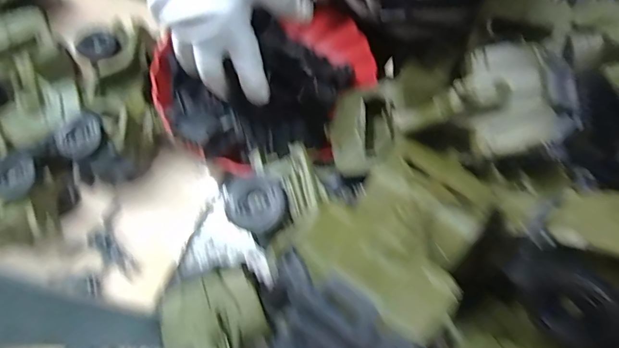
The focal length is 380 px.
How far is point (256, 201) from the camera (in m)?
0.27
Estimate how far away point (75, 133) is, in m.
0.36
